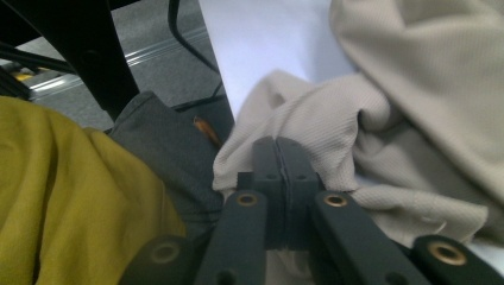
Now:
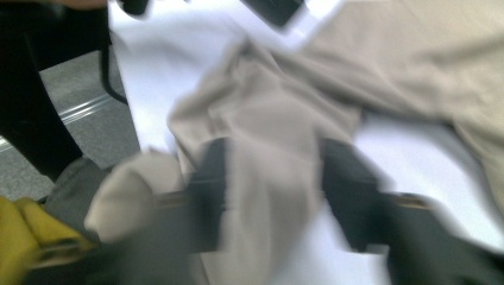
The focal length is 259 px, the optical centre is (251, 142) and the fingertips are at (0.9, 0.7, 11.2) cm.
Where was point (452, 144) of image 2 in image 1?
out of view
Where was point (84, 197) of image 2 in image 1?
[148, 130]
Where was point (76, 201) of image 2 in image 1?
[140, 132]
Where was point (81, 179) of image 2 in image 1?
[146, 112]
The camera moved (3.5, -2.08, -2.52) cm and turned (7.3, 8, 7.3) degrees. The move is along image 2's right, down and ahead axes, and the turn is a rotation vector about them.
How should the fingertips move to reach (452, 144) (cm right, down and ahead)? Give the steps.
Same point in image 1: out of view, so can't triangulate
Estimated depth ≈ 16.5 cm
Right of the camera = (x - centre x) * depth / focal length = (452 - 251) * 16.5 / 259 = 12.8 cm
Down from the camera = (y - centre y) * depth / focal length = (144 - 142) * 16.5 / 259 = 0.1 cm
From the fingertips = (right, down, depth) - fingertips = (12.8, 0.1, 16.5) - (0.9, 0.7, 11.2) = (11.9, -0.6, 5.3) cm
Between the fingers? no
